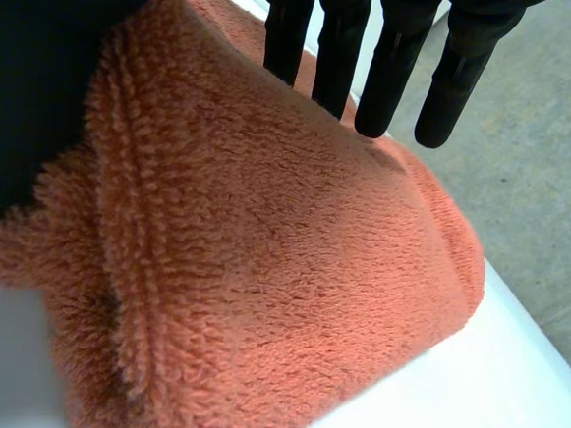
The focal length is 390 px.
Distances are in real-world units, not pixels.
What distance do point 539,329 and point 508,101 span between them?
1.254 feet

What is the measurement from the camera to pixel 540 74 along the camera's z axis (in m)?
0.649

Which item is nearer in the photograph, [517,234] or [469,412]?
[469,412]

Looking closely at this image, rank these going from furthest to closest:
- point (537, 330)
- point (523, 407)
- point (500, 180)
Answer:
point (500, 180)
point (537, 330)
point (523, 407)

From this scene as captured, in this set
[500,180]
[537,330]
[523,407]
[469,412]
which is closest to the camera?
[469,412]

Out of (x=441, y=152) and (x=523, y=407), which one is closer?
(x=523, y=407)

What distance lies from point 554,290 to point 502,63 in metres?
0.405

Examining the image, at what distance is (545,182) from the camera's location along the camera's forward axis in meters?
0.606

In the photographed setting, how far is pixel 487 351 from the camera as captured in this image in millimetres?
283

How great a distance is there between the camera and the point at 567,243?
56.9 cm

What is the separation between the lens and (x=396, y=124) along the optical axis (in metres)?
0.814

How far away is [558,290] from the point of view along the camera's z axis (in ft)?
1.846

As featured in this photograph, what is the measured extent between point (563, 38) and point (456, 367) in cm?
67.0

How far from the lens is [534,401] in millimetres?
284

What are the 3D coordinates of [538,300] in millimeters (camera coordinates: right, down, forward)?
(375, 129, 577)

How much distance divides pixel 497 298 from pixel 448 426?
334 mm

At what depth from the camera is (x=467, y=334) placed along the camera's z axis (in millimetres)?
277

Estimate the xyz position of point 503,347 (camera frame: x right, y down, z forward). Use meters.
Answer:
(0.181, 0.111, 0.323)

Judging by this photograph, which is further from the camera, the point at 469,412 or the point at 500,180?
the point at 500,180

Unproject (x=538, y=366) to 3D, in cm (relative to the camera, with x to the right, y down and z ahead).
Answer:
(24.1, 14.6, 37.1)

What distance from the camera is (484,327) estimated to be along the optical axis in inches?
12.61

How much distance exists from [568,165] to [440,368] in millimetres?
545

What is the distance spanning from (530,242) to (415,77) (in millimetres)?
409
